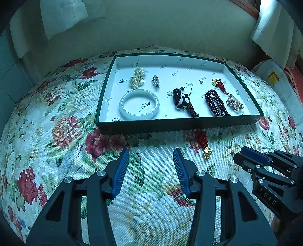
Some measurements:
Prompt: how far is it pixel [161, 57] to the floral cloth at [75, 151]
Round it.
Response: Roughly 29 centimetres in a straight line.

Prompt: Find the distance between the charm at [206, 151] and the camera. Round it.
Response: Looks like 15 centimetres.

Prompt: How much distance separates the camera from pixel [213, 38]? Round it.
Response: Pixel [213, 38] sits about 41 centimetres away.

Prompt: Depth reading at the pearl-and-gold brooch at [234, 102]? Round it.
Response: 21 centimetres from the camera.

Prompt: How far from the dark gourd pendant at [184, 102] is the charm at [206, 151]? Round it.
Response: Around 10 centimetres.

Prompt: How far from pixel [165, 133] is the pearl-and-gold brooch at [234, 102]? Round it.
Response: roughly 18 centimetres

